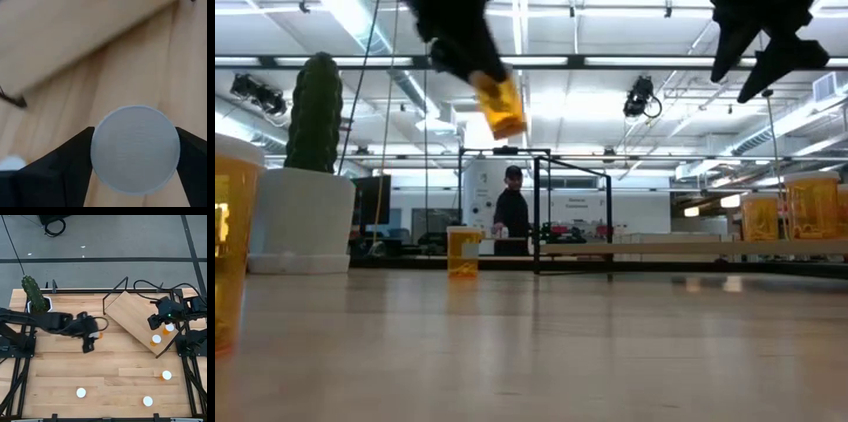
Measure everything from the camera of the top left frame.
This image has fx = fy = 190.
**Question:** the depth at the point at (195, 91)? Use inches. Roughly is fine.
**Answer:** 12 inches.

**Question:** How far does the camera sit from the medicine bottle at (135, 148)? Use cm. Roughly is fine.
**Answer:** 9 centimeters.

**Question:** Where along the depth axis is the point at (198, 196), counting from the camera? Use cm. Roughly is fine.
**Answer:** 7 centimeters.

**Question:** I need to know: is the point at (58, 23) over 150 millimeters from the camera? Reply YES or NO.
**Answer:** YES.

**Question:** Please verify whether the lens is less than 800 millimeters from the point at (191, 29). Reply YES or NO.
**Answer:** YES.

